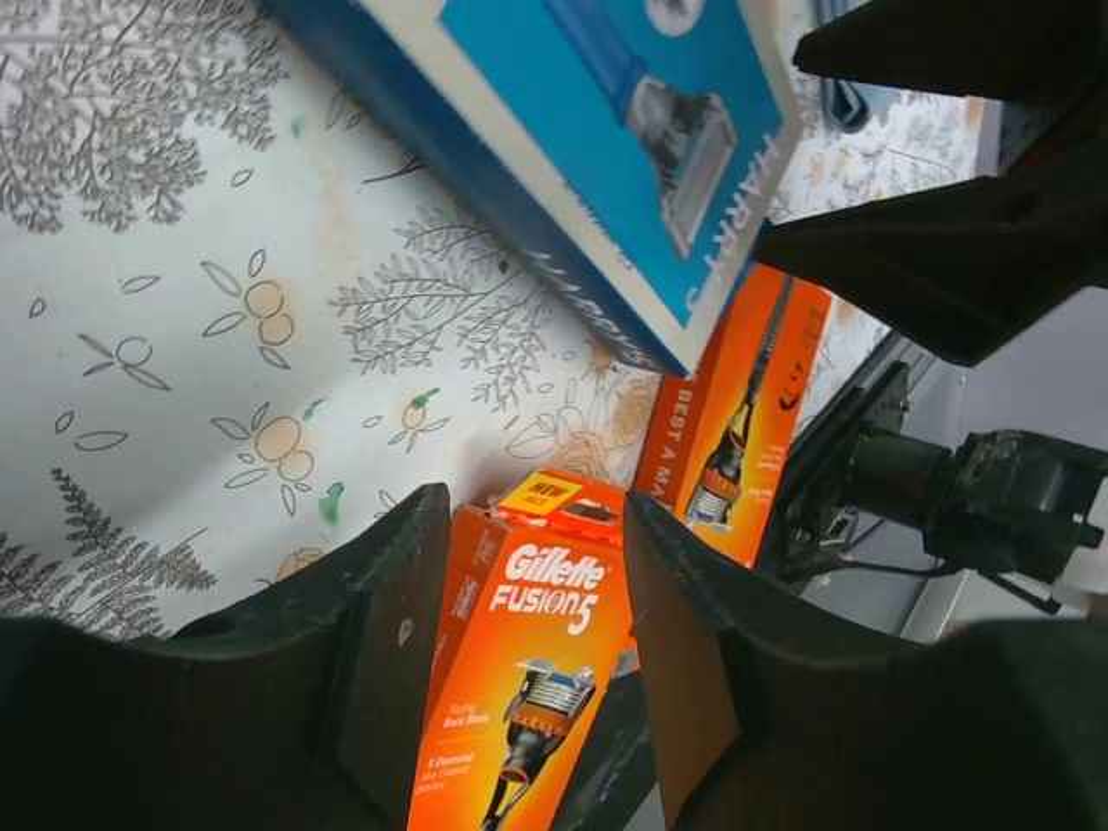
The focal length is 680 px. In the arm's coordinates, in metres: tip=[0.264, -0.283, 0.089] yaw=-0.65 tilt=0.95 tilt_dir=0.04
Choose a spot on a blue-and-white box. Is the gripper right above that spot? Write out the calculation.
Blue-and-white box: at (617, 134)
Going straight down, the gripper lands at: (357, 428)
Error right in the image ≈ 0.065 m
Error up in the image ≈ 0.080 m
Image right, in the arm's axes = (cos(yaw), sin(yaw)) = (cos(-0.65), sin(-0.65)) = (0.796, -0.605)
Image up, in the arm's axes = (-sin(yaw), cos(yaw)) = (0.605, 0.796)
Move = error right × image right + error up × image up = 0.065 × (0.796, -0.605) + 0.080 × (0.605, 0.796) = (0.100, 0.024) m
New position = tip + move = (0.264, -0.283) + (0.100, 0.024) = (0.364, -0.259) m
Distance to move = √(0.100² + 0.024²) = 0.103 m
Lined up (within 0.02 m)? 0.103 ≥ 0.02, so no
